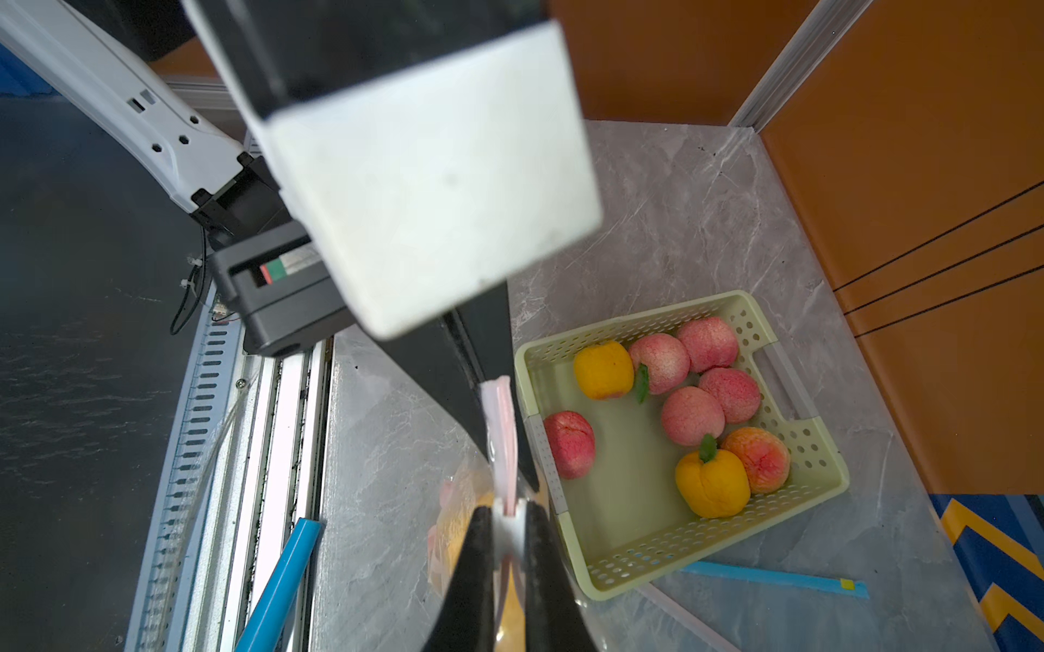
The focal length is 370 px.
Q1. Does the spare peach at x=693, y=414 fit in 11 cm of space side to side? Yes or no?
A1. yes

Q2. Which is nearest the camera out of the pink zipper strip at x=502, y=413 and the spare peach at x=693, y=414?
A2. Looks like the pink zipper strip.

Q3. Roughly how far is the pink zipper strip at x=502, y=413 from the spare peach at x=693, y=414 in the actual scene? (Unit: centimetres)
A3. The distance is about 34.6 cm.

